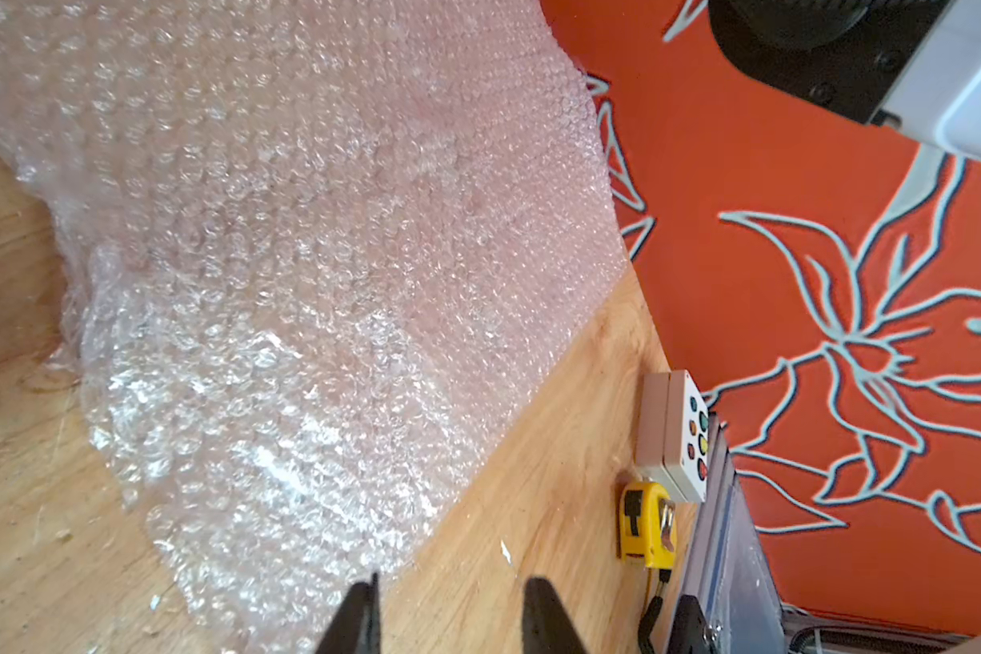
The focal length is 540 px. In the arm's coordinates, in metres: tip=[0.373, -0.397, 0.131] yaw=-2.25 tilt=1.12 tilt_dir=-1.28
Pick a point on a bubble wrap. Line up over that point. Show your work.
Bubble wrap: at (274, 170)
Where the gripper would land: (181, 574)
Offset right in the image ≈ 0.009 m
Offset up in the image ≈ 0.133 m
Image right, in the arm's axes = (cos(yaw), sin(yaw)) = (cos(-2.25), sin(-2.25)) = (-0.628, -0.778)
Image up, in the arm's axes = (-sin(yaw), cos(yaw)) = (0.778, -0.628)
Move = offset right × image right + offset up × image up = 0.009 × (-0.628, -0.778) + 0.133 × (0.778, -0.628) = (0.098, -0.091) m
Target = tip + move = (0.373, -0.397) + (0.098, -0.091) = (0.471, -0.488) m
Length of the move = √(0.098² + (-0.091)²) = 0.134 m
Lined up before moving (within 0.02 m)? 0.134 ≥ 0.02, so no
